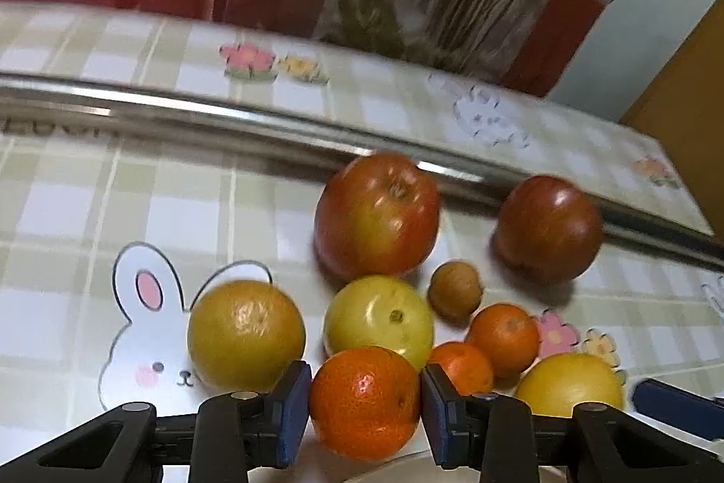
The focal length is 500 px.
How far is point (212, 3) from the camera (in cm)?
49.3
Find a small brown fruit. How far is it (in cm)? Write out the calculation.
Position in the image: (455, 290)
Edges: (434, 272), (477, 308)
Span in pixels = sqrt((477 - 434)**2 + (308 - 272)**2) = 56 px
True span ~ 2.8 cm
Depth = focal length * true span / span in pixels = 500 * 2.8 / 56 = 25.0 cm
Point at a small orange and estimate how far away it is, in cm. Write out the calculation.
Position in the image: (366, 389)
Edges: (364, 347), (364, 460)
Span in pixels = 460 - 347 = 113 px
True span ~ 3.3 cm
Depth = focal length * true span / span in pixels = 500 * 3.3 / 113 = 14.6 cm
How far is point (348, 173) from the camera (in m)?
0.223
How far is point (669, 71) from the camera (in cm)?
51.2
